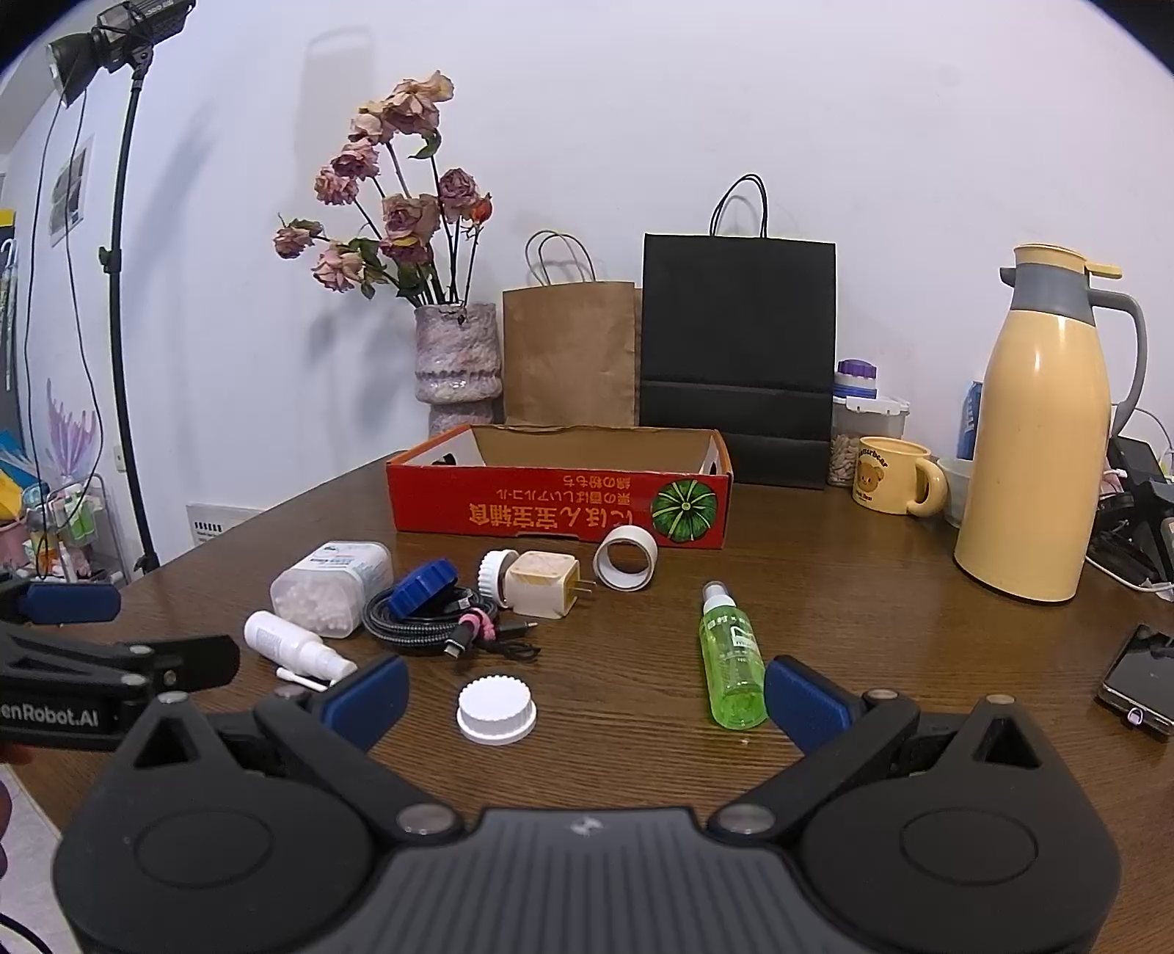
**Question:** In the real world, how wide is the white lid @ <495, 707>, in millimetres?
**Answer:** ~40 mm.

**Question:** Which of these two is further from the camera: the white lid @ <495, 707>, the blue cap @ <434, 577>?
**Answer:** The blue cap.

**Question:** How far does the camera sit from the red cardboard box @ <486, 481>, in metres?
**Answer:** ~0.497 m.

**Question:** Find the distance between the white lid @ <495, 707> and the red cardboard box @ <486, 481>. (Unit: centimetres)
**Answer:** ~27.5 cm.

